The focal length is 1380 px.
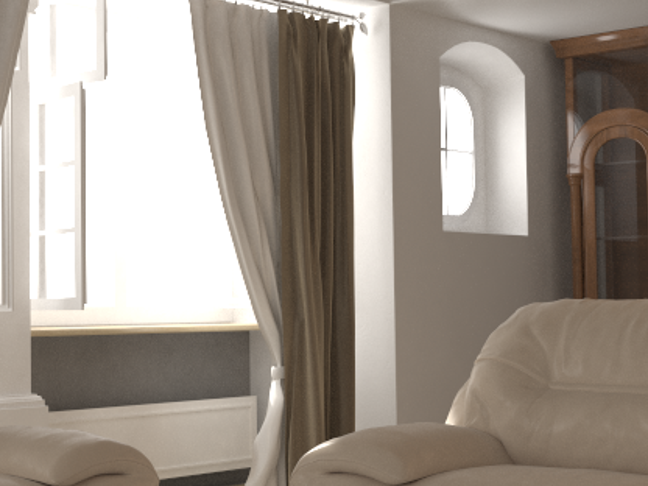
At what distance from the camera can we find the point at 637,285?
24.1 ft

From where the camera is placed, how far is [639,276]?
24.1 ft

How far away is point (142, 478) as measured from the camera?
11.6 feet

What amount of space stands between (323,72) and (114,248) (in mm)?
1278

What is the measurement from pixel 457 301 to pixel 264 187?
1347 millimetres

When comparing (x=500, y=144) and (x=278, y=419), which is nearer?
(x=278, y=419)

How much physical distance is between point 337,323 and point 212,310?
0.91 metres

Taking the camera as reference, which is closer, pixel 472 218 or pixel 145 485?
pixel 145 485

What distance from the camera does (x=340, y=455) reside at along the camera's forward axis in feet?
11.5

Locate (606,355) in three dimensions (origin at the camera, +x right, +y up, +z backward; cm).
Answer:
(74, -30, -374)

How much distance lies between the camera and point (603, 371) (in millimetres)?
3737

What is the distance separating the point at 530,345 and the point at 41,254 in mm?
2509

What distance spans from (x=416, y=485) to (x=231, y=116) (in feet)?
9.23

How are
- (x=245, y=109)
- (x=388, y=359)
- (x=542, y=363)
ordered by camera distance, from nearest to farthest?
(x=542, y=363)
(x=245, y=109)
(x=388, y=359)

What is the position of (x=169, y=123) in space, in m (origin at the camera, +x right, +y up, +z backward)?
(-0.77, 0.59, -6.81)

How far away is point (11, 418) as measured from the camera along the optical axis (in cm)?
530

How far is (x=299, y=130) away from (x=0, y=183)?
149 cm

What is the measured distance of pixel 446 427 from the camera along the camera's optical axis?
375 centimetres

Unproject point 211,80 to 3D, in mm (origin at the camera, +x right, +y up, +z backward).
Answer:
(-476, 686, -5803)

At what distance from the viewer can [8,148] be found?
5174mm

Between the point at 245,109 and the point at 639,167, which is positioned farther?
the point at 639,167

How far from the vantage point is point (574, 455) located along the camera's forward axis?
367cm

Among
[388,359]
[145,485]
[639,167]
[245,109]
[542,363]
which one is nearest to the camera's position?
[145,485]
